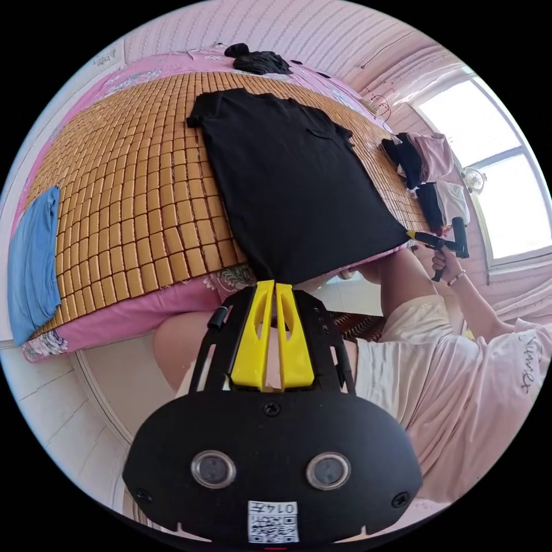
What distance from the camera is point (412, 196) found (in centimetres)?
61.7

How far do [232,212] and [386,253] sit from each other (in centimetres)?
48.9

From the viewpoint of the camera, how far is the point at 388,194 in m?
0.48

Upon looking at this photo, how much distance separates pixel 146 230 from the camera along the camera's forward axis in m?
0.19

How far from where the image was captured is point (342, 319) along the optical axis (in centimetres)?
52.6

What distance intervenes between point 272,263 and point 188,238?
13.8 centimetres

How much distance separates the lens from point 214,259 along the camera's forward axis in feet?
0.74

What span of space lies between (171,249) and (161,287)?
5.7cm

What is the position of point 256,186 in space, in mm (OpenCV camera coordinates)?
(-41, -174, 264)

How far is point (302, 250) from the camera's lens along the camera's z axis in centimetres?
29.4

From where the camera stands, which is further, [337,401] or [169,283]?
[169,283]

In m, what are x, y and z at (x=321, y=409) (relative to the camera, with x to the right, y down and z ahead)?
(0.015, 0.044, 0.045)

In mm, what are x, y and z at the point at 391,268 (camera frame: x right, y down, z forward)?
(383, -44, 470)

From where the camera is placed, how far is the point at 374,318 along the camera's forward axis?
446 millimetres

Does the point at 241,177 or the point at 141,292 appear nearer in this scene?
the point at 141,292

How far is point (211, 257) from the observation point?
0.736 ft

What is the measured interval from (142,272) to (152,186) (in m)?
0.15

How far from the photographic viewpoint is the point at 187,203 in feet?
0.70

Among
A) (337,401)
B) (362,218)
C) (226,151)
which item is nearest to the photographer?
(337,401)

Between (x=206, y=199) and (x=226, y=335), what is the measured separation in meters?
0.24

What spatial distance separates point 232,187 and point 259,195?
0.164 ft

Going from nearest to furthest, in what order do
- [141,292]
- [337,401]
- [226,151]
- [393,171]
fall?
1. [337,401]
2. [141,292]
3. [226,151]
4. [393,171]

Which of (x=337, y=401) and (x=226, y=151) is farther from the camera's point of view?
(x=226, y=151)
